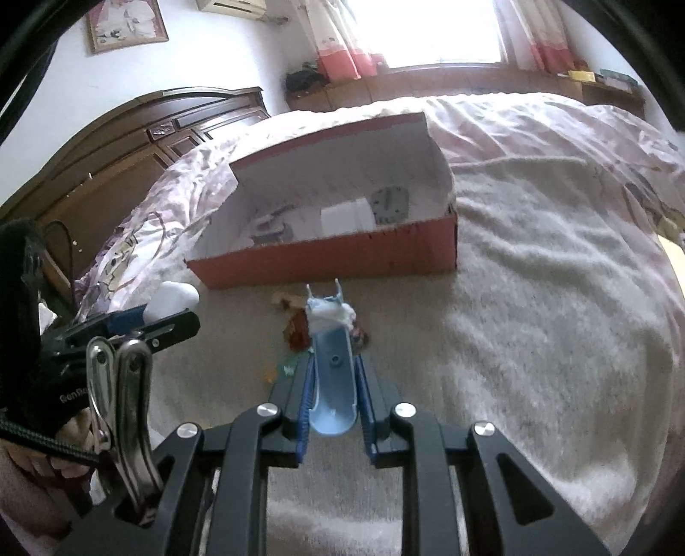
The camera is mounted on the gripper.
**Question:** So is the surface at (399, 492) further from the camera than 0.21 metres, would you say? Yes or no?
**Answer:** No.

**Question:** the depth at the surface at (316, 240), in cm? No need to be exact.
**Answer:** About 20 centimetres.

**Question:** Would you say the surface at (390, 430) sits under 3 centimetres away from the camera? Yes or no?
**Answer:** No.

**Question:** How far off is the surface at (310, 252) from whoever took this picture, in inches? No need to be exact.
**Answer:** About 8 inches.

